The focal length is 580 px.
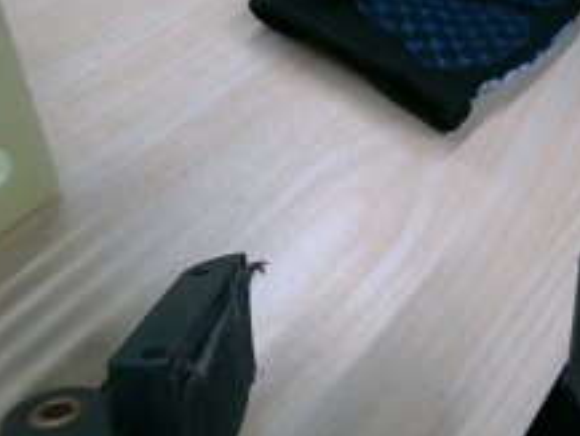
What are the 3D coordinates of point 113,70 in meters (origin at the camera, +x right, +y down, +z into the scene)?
(-0.045, -0.038, 0.161)

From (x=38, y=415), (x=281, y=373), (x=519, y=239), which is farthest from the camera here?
(x=519, y=239)

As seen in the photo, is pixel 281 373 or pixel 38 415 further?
pixel 281 373

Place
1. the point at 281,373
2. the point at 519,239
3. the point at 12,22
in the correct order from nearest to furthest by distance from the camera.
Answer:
the point at 281,373
the point at 519,239
the point at 12,22

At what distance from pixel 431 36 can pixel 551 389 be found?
0.333ft

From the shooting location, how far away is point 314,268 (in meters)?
0.135

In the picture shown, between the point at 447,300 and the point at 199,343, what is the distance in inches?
2.96

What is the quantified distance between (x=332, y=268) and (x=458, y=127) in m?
0.055

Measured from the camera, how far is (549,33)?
0.172m

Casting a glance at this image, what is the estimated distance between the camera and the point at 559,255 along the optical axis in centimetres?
14.2

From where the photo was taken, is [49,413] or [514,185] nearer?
[49,413]

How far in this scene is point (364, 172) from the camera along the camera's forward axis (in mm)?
151

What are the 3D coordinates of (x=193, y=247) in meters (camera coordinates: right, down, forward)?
(-0.021, 0.007, 0.135)

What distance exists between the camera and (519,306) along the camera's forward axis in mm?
134

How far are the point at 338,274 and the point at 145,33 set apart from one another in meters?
0.089

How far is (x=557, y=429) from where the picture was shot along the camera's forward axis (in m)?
0.200

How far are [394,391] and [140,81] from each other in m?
0.103

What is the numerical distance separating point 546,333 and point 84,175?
0.377 feet

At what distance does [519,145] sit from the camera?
0.531 feet

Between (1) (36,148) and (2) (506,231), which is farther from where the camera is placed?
(2) (506,231)

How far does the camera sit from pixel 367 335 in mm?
127

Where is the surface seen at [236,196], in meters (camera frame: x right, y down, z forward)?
(-0.012, -0.005, 0.144)

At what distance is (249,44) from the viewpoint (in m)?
0.172
